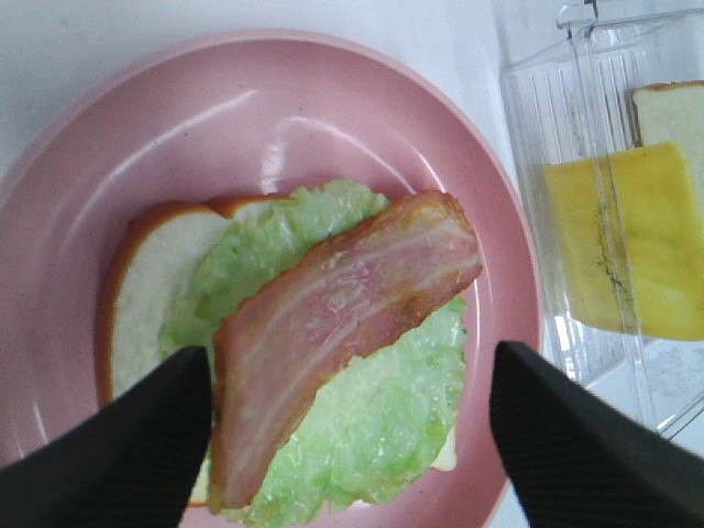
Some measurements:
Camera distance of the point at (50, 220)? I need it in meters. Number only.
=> 0.154
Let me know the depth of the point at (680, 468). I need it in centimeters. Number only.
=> 7.2
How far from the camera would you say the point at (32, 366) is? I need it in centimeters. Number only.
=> 15.5
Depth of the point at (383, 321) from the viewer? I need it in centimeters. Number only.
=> 18.9
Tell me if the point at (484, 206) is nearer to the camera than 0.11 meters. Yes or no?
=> No.
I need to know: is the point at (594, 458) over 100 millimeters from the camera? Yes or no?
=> No.
